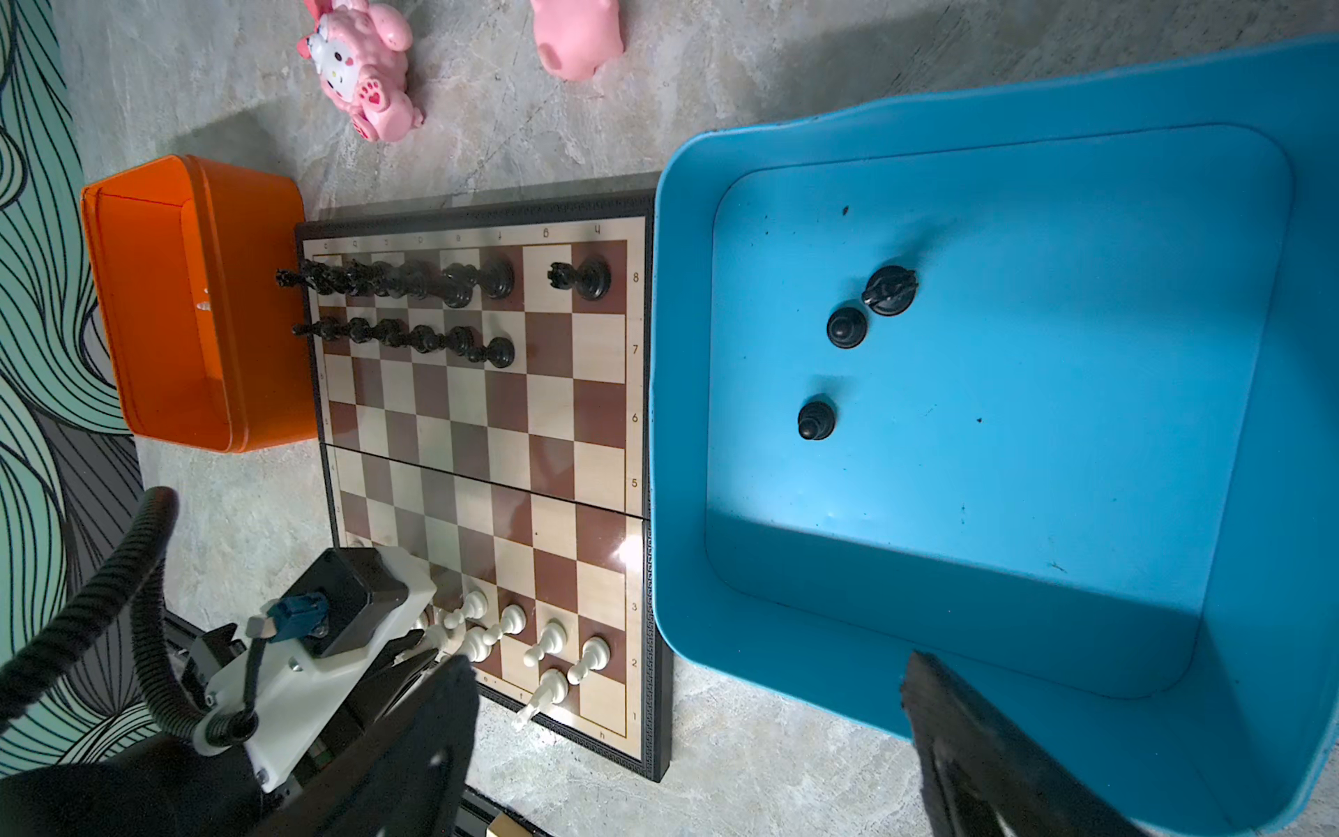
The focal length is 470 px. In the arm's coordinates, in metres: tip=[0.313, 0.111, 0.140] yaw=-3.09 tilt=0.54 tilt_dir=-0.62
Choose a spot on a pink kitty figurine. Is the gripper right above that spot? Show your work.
Pink kitty figurine: at (579, 39)
Where the gripper would land: (807, 493)
Error right in the image: about -0.100 m
Error up in the image: about 0.185 m
Image right, in the arm's axes = (cos(yaw), sin(yaw)) = (cos(-3.09), sin(-3.09)) = (-0.999, -0.052)
Image up, in the arm's axes = (-sin(yaw), cos(yaw)) = (0.052, -0.999)
Move = error right * image right + error up * image up = -0.100 * (-0.999, -0.052) + 0.185 * (0.052, -0.999) = (0.110, -0.180) m
Target = tip + move = (0.313, 0.111) + (0.110, -0.180) = (0.423, -0.069) m
Length of the move = sqrt(0.110^2 + (-0.180)^2) = 0.211 m
Lined up (within 0.02 m)? 0.211 >= 0.02, so no
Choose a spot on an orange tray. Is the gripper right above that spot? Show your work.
Orange tray: at (225, 329)
Where the gripper would land: (807, 493)
Error right in the image: about -0.364 m
Error up in the image: about 0.072 m
Image right, in the arm's axes = (cos(yaw), sin(yaw)) = (cos(-3.09), sin(-3.09)) = (-0.999, -0.052)
Image up, in the arm's axes = (-sin(yaw), cos(yaw)) = (0.052, -0.999)
Move = error right * image right + error up * image up = -0.364 * (-0.999, -0.052) + 0.072 * (0.052, -0.999) = (0.367, -0.053) m
Target = tip + move = (0.313, 0.111) + (0.367, -0.053) = (0.680, 0.058) m
Length of the move = sqrt(0.367^2 + (-0.053)^2) = 0.371 m
Lined up (within 0.02 m)? 0.371 >= 0.02, so no
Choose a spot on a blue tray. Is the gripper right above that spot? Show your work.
Blue tray: at (1057, 510)
Where the gripper would land: (807, 493)
Error right in the image: about 0.090 m
Error up in the image: about 0.006 m, after correcting for the viewing angle (in raw pixels, the point is below the landing spot)
Image right, in the arm's axes = (cos(yaw), sin(yaw)) = (cos(-3.09), sin(-3.09)) = (-0.999, -0.052)
Image up, in the arm's axes = (-sin(yaw), cos(yaw)) = (0.052, -0.999)
Move = error right * image right + error up * image up = 0.090 * (-0.999, -0.052) + 0.006 * (0.052, -0.999) = (-0.090, -0.011) m
Target = tip + move = (0.313, 0.111) + (-0.090, -0.011) = (0.223, 0.100) m
Length of the move = sqrt((-0.090)^2 + (-0.011)^2) = 0.091 m
Lined up (within 0.02 m)? 0.091 >= 0.02, so no
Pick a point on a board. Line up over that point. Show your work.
Board: at (485, 466)
Where the gripper would land: (807, 493)
Error right in the image: about -0.183 m
Error up in the image: about -0.004 m
Image right, in the arm's axes = (cos(yaw), sin(yaw)) = (cos(-3.09), sin(-3.09)) = (-0.999, -0.052)
Image up, in the arm's axes = (-sin(yaw), cos(yaw)) = (0.052, -0.999)
Move = error right * image right + error up * image up = -0.183 * (-0.999, -0.052) + (-0.004) * (0.052, -0.999) = (0.183, 0.014) m
Target = tip + move = (0.313, 0.111) + (0.183, 0.014) = (0.496, 0.125) m
Length of the move = sqrt(0.183^2 + 0.014^2) = 0.184 m
Lined up before moving (within 0.02 m)? 0.184 >= 0.02, so no
